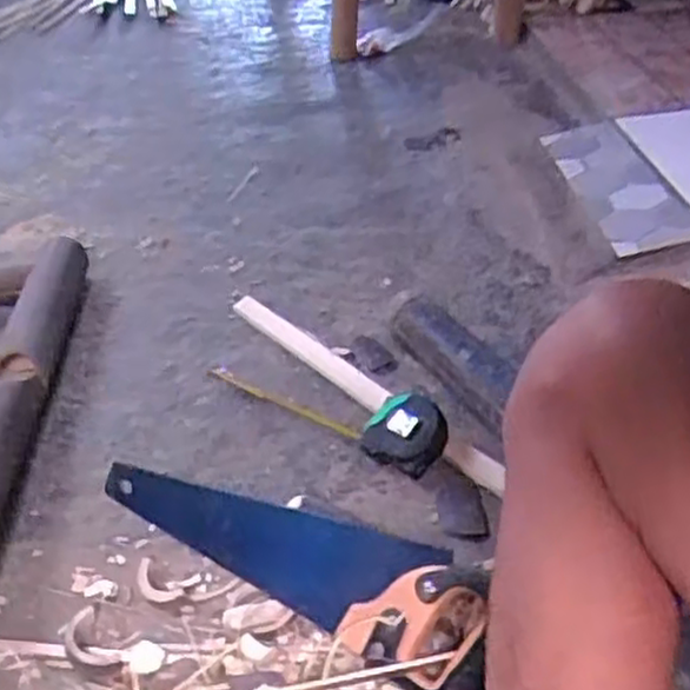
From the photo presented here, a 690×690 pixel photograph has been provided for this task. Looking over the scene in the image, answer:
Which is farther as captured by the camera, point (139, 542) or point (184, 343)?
point (184, 343)

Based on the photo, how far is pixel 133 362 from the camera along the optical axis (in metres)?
1.116

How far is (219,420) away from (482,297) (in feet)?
1.346

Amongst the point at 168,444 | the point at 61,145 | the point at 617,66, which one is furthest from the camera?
the point at 617,66

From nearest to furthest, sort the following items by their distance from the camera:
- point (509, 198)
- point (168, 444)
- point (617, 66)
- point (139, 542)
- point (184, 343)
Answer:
1. point (139, 542)
2. point (168, 444)
3. point (184, 343)
4. point (509, 198)
5. point (617, 66)

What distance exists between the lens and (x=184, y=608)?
79.2cm

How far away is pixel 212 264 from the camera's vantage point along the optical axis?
126.4 centimetres

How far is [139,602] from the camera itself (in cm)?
79.8

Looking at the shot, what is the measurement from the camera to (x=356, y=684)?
707mm

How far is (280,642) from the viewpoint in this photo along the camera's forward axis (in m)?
0.755

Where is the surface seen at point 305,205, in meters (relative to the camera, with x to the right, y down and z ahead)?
(-0.064, -0.225, 1.404)

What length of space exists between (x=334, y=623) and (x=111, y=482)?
29.6 centimetres

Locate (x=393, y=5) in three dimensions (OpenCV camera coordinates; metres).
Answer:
(0.131, -0.914, 2.358)

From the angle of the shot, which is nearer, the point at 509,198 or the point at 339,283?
the point at 339,283

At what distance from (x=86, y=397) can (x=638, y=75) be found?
126.5 centimetres

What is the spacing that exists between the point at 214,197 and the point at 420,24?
1010 millimetres

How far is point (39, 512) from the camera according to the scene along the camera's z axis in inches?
35.36

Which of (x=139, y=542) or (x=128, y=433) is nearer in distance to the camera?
(x=139, y=542)

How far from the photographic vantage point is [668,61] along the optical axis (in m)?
1.772

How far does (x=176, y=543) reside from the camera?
0.857 metres

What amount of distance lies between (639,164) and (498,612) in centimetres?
103.6

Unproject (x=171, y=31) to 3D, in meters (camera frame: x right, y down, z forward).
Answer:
(-0.387, -0.699, 1.936)

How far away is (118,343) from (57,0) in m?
1.011
